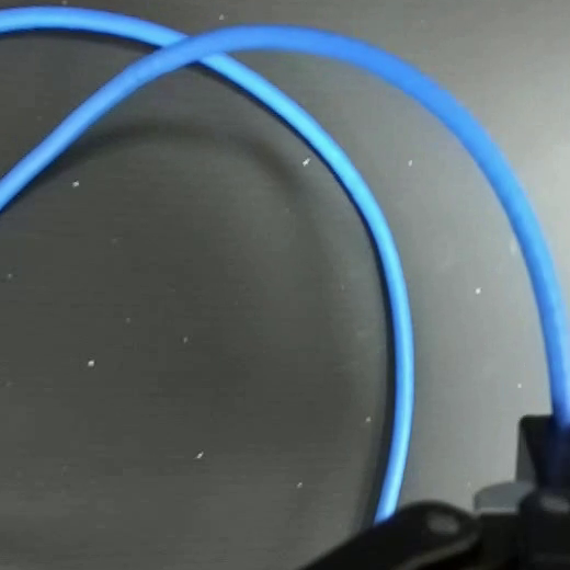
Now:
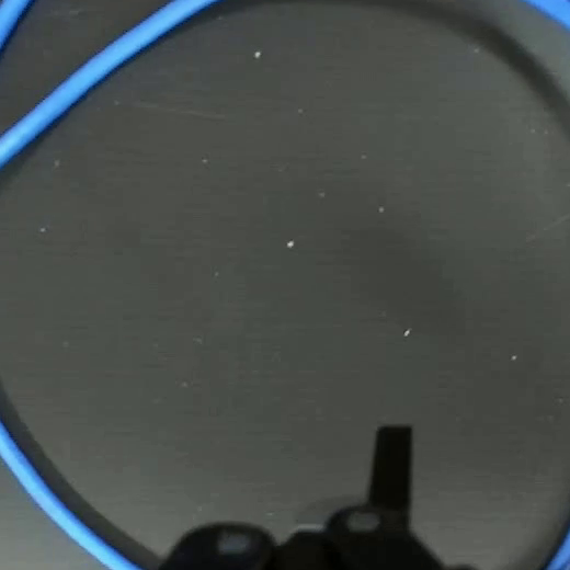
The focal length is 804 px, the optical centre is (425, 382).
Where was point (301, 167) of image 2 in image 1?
[112, 295]
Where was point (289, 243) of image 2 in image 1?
[92, 365]
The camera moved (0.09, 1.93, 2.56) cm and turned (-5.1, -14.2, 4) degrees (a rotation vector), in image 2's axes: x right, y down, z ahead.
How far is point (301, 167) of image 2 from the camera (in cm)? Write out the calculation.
Same point in image 1: (112, 295)
Lens distortion: small
With the camera's turn undone = (112, 295) rotated by (5.1, 14.2, -4) degrees = (316, 244)
Parallax in y = 244 − 167 = 77 px
Pixels from centre = 244 − 382 = -138 px
Depth = (focal length × move down − pixels from centre × move ahead) ÷ parallax = (804 × 1.93 − (-138) × 2.56) ÷ 77 = (1551.72 − (-353.28)) ÷ 77 = 1905 ÷ 77 = 24.7 cm
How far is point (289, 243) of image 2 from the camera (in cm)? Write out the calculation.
Same point in image 1: (92, 365)
Lens distortion: small
With the camera's turn undone = (92, 365) rotated by (5.1, 14.2, -4) degrees = (304, 312)
Parallax in y = 312 − 243 = 69 px
Pixels from centre = 312 − 382 = -70 px
Depth = (focal length × move down − pixels from centre × move ahead) ÷ parallax = (804 × 1.93 − (-70) × 2.56) ÷ 69 = (1551.72 − (-179.2)) ÷ 69 = 1730.92 ÷ 69 = 25.1 cm
